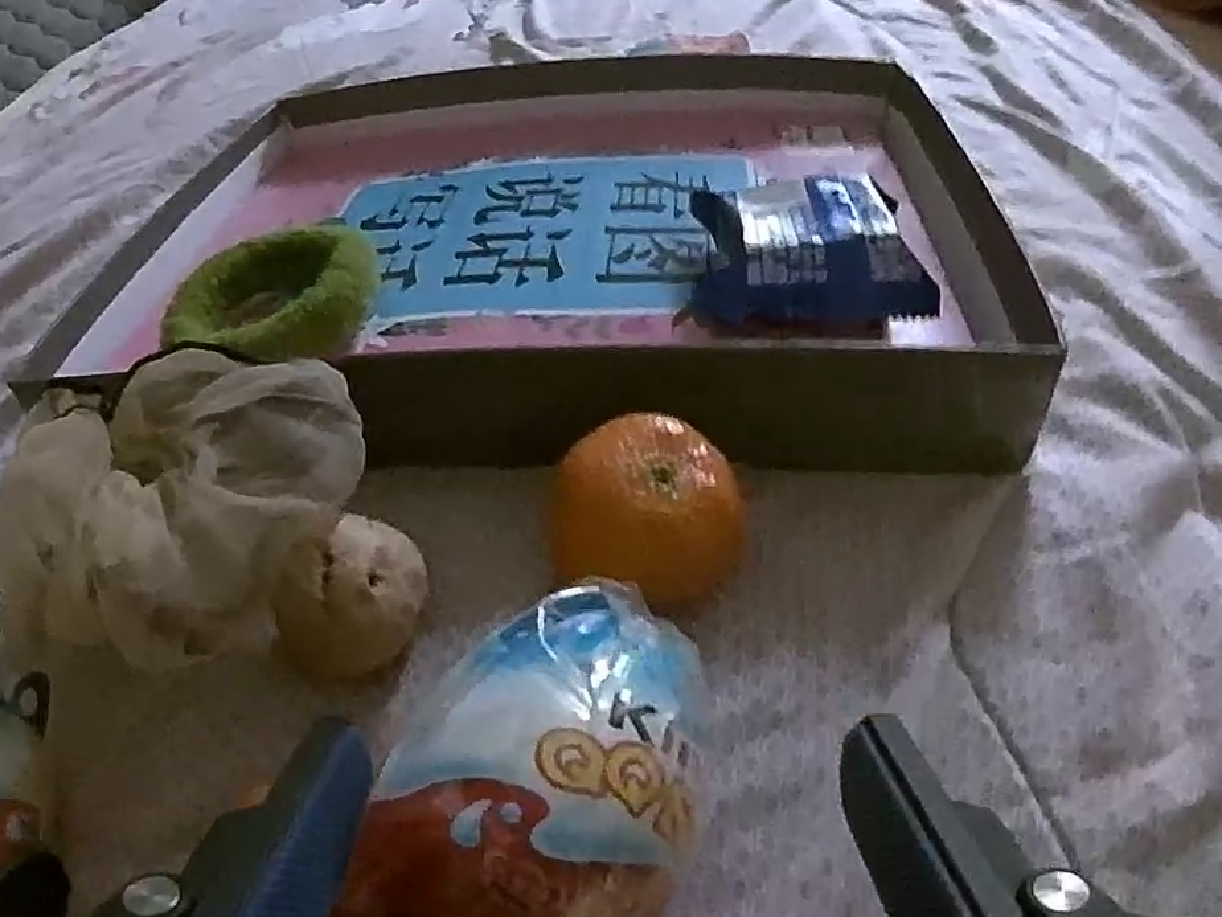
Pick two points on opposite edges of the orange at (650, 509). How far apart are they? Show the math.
Actual span ≈ 4.0 cm
Opposite edges: (552, 479), (744, 538)
Span in pixels = √((744 − 552)² + (538 − 479)²) = 201 px
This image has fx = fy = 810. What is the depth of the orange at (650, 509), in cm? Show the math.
Distance from the camera = focal length × actual span ÷ span in pixels = 810 × 4.0 ÷ 201 = 16.1 cm
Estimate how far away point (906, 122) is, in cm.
30.1
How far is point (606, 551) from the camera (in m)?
0.156
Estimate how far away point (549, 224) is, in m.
0.276
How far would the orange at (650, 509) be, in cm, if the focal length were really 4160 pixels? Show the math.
Distance from the camera = focal length × actual span ÷ span in pixels = 4160 × 4.0 ÷ 201 = 82.8 cm
